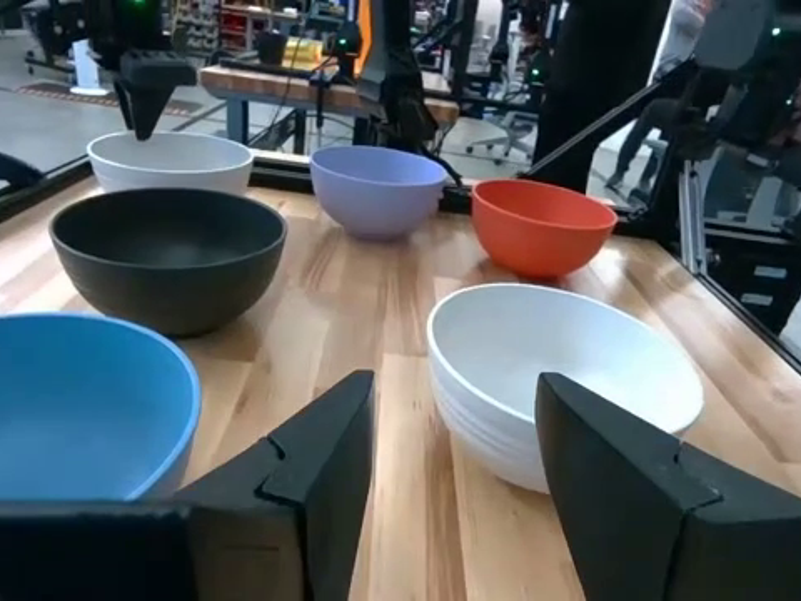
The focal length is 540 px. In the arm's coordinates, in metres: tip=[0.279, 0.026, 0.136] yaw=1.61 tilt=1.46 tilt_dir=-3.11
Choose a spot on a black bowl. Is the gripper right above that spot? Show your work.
Black bowl: pixel (169, 252)
Spot straight below the gripper: below the picture
Gap right in the picture ≈ -0.191 m
Gap up in the picture ≈ 0.303 m
Picture right, in the arm's axes = (cos(yaw), sin(yaw)) = (cos(1.61), sin(1.61)) = (-0.039, 0.999)
Picture up, in the arm's axes = (-sin(yaw), cos(yaw)) = (-0.999, -0.039)
Move = gap right × picture right + gap up × picture up = -0.191 × (-0.039, 0.999) + 0.303 × (-0.999, -0.039) = (-0.295, -0.203) m
Target = tip + move = (0.279, 0.026) + (-0.295, -0.203) = (-0.016, -0.177) m
Distance to move = √((-0.295)² + (-0.203)²) = 0.358 m
Lined up (within 0.02 m)? 0.358 ≥ 0.02, so no
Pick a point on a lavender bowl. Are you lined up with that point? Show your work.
Lavender bowl: pixel (376, 184)
Spot straight below the gripper: below the picture
Gap right in the picture ≈ -0.043 m
Gap up in the picture ≈ 0.421 m
Picture right, in the arm's axes = (cos(yaw), sin(yaw)) = (cos(1.61), sin(1.61)) = (-0.039, 0.999)
Picture up, in the arm's axes = (-sin(yaw), cos(yaw)) = (-0.999, -0.039)
Move = gap right × picture right + gap up × picture up = -0.043 × (-0.039, 0.999) + 0.421 × (-0.999, -0.039) = (-0.419, -0.059) m
Target = tip + move = (0.279, 0.026) + (-0.419, -0.059) = (-0.140, -0.033) m
Distance to move = √((-0.419)² + (-0.059)²) = 0.423 m
Lined up (within 0.02 m)? 0.423 ≥ 0.02, so no
